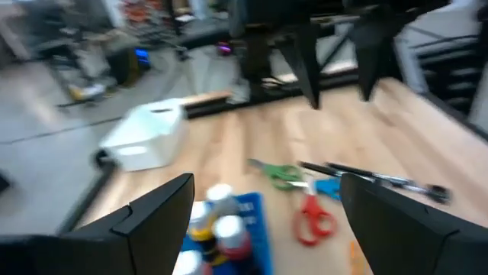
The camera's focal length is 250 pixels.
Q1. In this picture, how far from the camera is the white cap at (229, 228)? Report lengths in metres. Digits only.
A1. 0.255

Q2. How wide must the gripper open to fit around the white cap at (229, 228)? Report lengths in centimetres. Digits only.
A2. 3.4

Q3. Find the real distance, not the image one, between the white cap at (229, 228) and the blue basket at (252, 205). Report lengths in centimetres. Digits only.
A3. 9.8

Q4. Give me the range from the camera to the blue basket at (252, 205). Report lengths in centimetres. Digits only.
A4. 34.9

